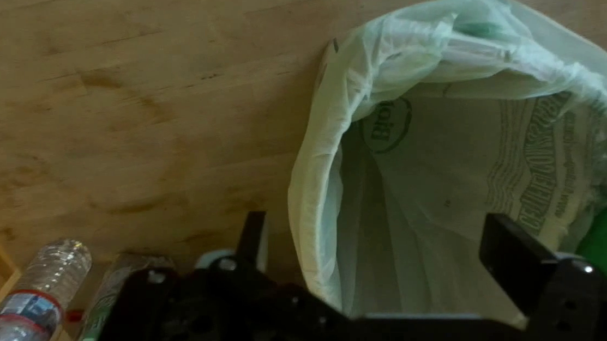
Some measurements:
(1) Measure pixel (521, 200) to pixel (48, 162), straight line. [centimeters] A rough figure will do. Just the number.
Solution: 50
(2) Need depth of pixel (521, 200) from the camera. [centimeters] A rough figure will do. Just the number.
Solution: 30
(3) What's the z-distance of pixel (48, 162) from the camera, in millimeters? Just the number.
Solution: 470
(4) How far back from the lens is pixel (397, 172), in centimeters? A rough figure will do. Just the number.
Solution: 39
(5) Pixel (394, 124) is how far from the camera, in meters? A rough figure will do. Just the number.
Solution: 0.38
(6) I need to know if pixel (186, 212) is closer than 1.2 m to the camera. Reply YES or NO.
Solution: YES
